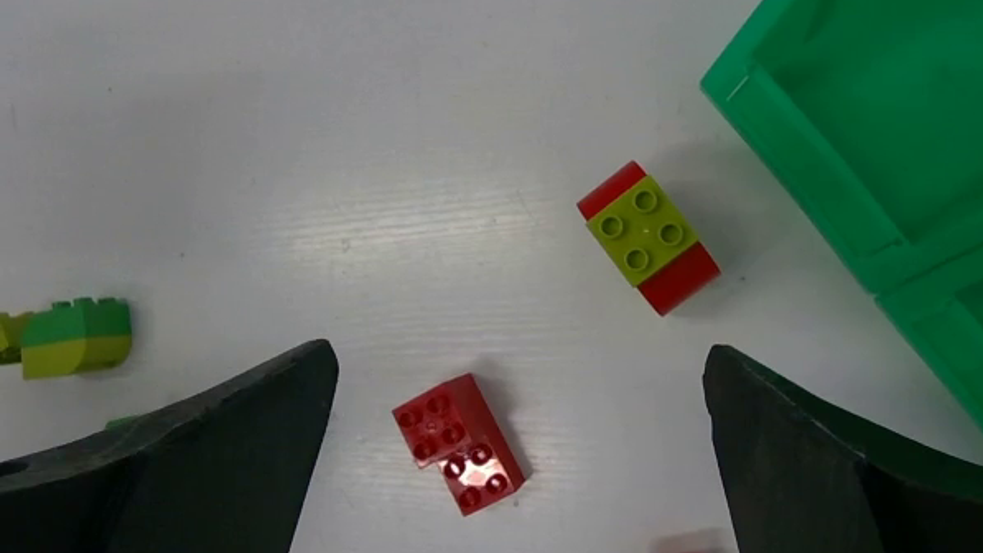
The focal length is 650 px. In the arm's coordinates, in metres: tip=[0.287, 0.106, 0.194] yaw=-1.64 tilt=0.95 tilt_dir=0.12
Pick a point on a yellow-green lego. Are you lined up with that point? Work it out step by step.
Yellow-green lego: pixel (642, 231)
Where the gripper would land if it went straight down: (625, 333)
Offset right in the picture: about 0.017 m
Offset up in the picture: about 0.040 m
Picture right, in the arm's axes = (cos(yaw), sin(yaw)) = (cos(-1.64), sin(-1.64)) = (-0.069, -0.998)
Picture up, in the arm's axes = (-sin(yaw), cos(yaw)) = (0.998, -0.069)
Move = offset right * picture right + offset up * picture up = 0.017 * (-0.069, -0.998) + 0.040 * (0.998, -0.069) = (0.039, -0.020) m
Goal = tip + move = (0.287, 0.106) + (0.039, -0.020) = (0.326, 0.086) m
Distance to move = sqrt(0.039^2 + (-0.020)^2) = 0.044 m
Lined up (within 0.02 m)? 0.044 >= 0.02, so no
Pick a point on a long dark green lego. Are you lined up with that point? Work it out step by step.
Long dark green lego: pixel (83, 318)
Where the gripper would land if it went straight down: (625, 333)
Offset right in the picture: about -0.301 m
Offset up in the picture: about 0.005 m
Picture right, in the arm's axes = (cos(yaw), sin(yaw)) = (cos(-1.64), sin(-1.64)) = (-0.069, -0.998)
Picture up, in the arm's axes = (-sin(yaw), cos(yaw)) = (0.998, -0.069)
Move = offset right * picture right + offset up * picture up = -0.301 * (-0.069, -0.998) + 0.005 * (0.998, -0.069) = (0.026, 0.300) m
Goal = tip + move = (0.287, 0.106) + (0.026, 0.300) = (0.313, 0.406) m
Distance to move = sqrt(0.026^2 + 0.300^2) = 0.301 m
Lined up (within 0.02 m)? 0.301 >= 0.02, so no
